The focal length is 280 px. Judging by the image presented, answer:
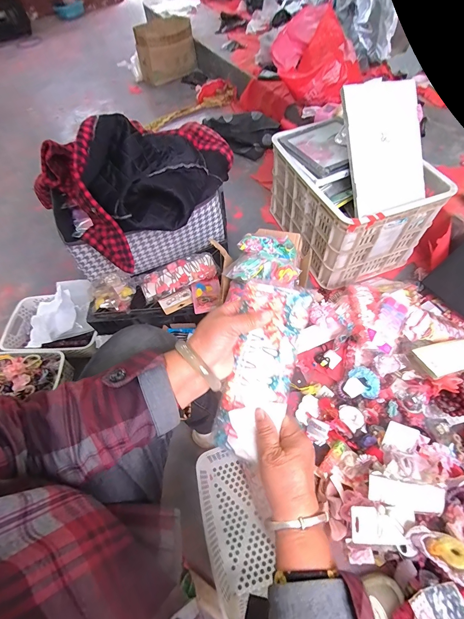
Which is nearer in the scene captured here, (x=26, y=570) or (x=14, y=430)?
(x=26, y=570)

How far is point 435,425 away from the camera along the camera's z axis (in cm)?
74.5

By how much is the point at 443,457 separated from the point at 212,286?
70.9 centimetres

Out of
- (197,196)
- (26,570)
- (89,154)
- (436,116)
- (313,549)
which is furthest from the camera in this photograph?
(436,116)

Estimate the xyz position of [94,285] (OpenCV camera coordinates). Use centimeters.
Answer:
(-38.0, -6.5, 78.3)

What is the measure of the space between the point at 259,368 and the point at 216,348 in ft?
0.21

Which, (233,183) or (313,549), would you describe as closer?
(313,549)

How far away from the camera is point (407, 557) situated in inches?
22.67

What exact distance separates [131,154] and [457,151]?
1172 millimetres

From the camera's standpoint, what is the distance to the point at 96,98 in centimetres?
194.6

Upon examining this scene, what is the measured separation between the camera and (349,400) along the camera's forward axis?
764 millimetres

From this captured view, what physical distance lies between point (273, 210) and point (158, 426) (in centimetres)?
106.2

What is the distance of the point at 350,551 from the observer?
62.2cm

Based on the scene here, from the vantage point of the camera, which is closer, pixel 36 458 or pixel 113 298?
pixel 36 458

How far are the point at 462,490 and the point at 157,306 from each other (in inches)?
33.36

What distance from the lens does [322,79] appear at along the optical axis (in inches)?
45.08

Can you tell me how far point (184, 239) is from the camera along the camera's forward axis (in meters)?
0.78

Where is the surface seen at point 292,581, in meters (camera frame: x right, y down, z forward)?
(0.052, 0.231, 0.242)

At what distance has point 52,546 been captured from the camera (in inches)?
7.68

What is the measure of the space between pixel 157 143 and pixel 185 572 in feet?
2.72

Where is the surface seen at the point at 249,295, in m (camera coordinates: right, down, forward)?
(0.022, -0.017, 0.358)

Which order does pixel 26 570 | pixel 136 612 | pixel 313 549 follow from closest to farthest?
pixel 26 570, pixel 136 612, pixel 313 549

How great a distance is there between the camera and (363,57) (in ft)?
4.33
